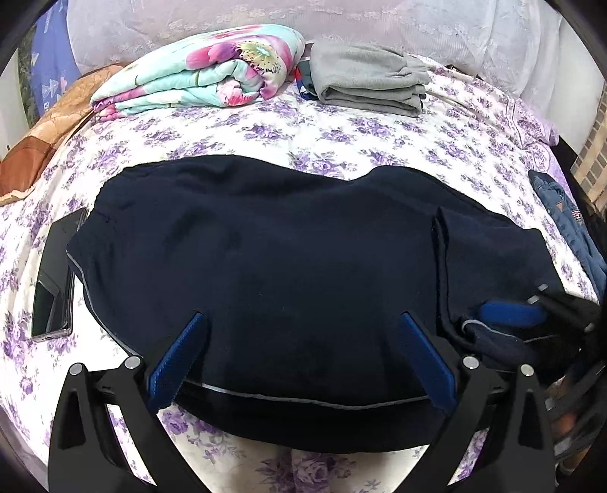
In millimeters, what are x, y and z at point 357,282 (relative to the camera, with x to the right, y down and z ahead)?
(40, 24, 161)

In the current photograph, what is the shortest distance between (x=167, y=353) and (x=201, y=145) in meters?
0.259

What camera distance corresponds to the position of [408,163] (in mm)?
280

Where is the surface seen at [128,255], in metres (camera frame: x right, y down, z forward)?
(-0.115, 0.004, 0.124)

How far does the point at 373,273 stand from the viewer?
166 mm

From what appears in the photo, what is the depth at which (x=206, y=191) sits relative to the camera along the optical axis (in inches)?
6.53

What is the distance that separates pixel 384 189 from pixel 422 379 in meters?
0.178

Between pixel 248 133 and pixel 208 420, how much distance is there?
29.3 cm

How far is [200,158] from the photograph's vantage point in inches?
6.82

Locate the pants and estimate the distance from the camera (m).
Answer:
(273, 273), 0.149 m

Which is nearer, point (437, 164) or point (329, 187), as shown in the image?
point (329, 187)

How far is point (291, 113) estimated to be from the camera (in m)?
0.321

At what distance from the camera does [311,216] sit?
185mm

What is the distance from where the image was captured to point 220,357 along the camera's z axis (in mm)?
106

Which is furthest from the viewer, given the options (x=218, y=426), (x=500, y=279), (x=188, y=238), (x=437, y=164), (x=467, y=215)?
(x=437, y=164)

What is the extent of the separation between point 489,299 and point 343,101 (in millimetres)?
396

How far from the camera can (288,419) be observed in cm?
10.0

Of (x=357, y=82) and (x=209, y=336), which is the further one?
(x=357, y=82)
